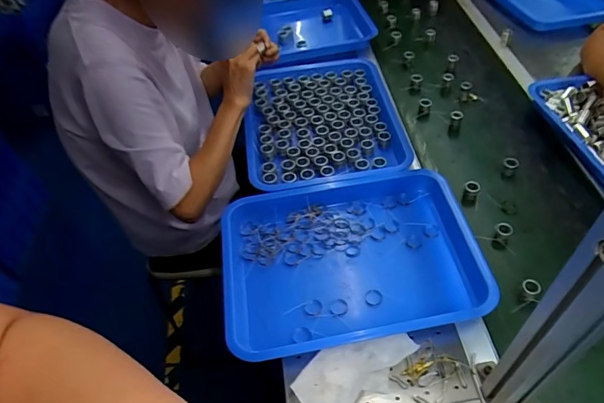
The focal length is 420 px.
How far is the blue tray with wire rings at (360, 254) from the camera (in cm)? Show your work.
Edge pixels: (222, 309), (484, 258)
Real size ≈ 40.9 cm
Size in the image = √((484 − 222)² + (309 − 258)²) = 267 px
Depth = focal length × real size / size in the image = 420 × 40.9 / 267 = 64.3 cm
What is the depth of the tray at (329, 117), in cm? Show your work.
Edge pixels: (244, 134), (398, 113)
Real size ≈ 31.1 cm
Size in the image = √((398 − 244)² + (134 − 113)²) = 155 px
Depth = focal length × real size / size in the image = 420 × 31.1 / 155 = 84.3 cm
